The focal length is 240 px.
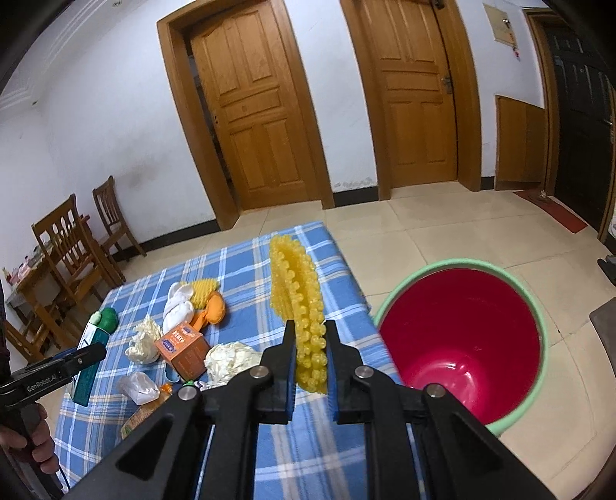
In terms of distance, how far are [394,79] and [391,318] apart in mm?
1910

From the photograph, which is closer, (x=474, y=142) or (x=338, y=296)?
(x=338, y=296)

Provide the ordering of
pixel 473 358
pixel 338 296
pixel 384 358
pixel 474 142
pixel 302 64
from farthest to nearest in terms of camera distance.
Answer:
pixel 474 142 → pixel 302 64 → pixel 473 358 → pixel 338 296 → pixel 384 358

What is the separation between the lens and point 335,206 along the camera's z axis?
70.72 inches

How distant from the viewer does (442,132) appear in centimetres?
156.3

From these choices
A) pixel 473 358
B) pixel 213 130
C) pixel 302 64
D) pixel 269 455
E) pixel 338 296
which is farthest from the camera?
pixel 213 130

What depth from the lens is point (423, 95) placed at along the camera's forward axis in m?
1.379

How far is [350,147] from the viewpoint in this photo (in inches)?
59.30

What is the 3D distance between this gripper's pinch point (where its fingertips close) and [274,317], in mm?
158

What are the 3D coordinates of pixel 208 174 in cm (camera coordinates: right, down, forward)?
(-79.1, -73.2, 163.8)

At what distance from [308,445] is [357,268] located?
3.519 feet

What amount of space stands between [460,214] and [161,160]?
232.3 centimetres

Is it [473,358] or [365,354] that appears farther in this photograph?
[473,358]

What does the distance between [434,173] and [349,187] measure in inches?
34.11

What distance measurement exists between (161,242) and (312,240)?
2194 mm

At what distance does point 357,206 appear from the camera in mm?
1738

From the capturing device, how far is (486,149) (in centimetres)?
137.1

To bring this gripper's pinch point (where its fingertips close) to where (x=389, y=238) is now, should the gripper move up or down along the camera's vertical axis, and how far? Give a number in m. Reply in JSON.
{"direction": "up", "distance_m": 0.206}

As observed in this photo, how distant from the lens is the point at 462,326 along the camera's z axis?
0.348 m

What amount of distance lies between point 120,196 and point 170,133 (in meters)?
0.873

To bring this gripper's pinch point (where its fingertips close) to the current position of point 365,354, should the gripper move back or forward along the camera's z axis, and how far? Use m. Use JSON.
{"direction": "forward", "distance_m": 0.083}

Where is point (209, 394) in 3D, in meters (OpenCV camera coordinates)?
(-0.034, 0.043, 0.067)

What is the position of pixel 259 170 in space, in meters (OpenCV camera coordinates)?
(-0.430, -0.845, 1.902)

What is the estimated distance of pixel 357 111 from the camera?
1.338 meters

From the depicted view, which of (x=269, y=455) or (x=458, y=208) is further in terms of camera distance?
(x=458, y=208)

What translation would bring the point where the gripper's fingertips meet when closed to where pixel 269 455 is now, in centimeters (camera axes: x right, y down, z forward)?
(-3.4, 12.1, 2.1)

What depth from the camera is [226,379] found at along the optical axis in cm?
17.4
